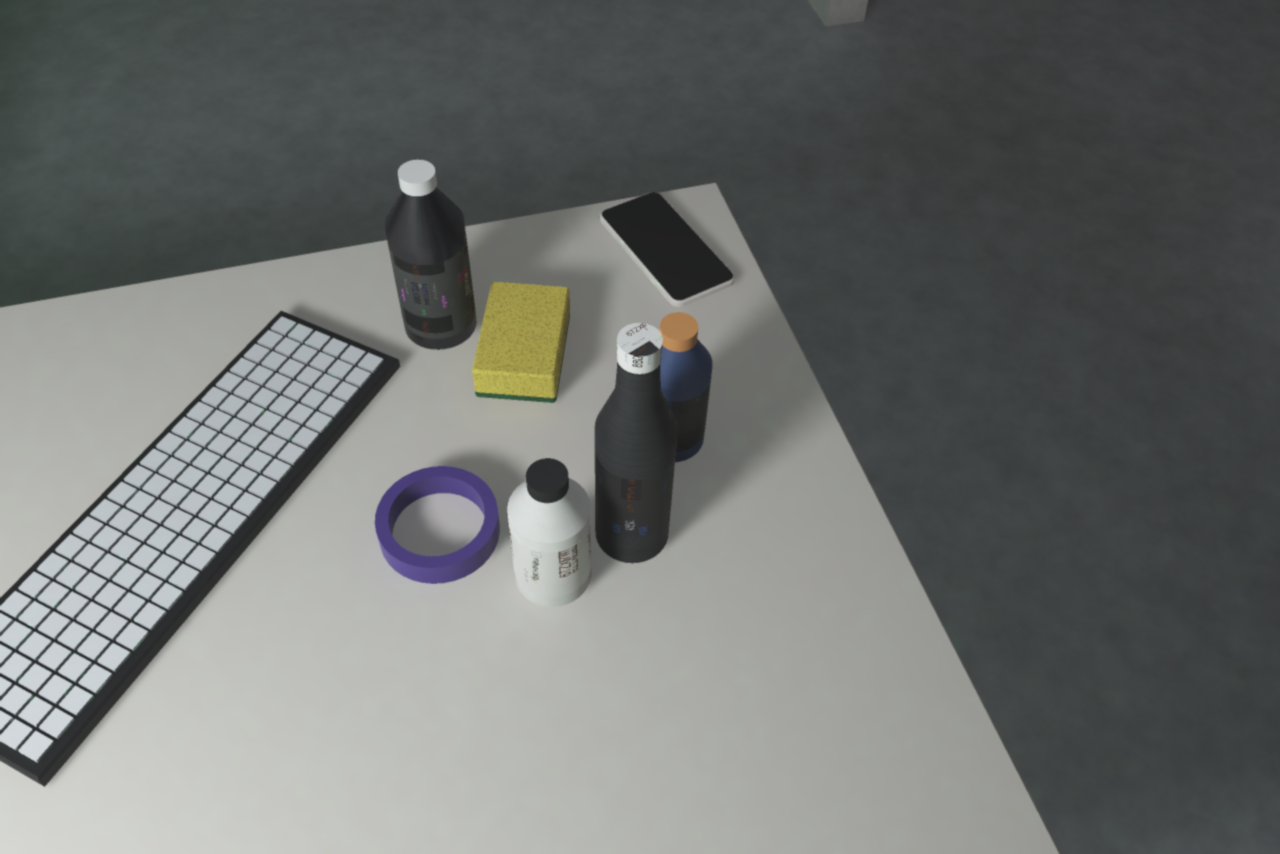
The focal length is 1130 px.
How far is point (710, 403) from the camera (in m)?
1.01
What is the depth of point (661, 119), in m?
2.40
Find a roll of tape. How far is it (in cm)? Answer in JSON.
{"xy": [430, 486], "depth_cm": 93.1}
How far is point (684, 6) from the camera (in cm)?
267.4
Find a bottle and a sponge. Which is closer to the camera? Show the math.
Bottle: at (635, 452), depth ~ 79.3 cm
Sponge: at (522, 342), depth ~ 100.0 cm
Depths: 79.3 < 100.0
Closer: bottle
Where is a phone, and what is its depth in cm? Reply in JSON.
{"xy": [667, 249], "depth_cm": 111.9}
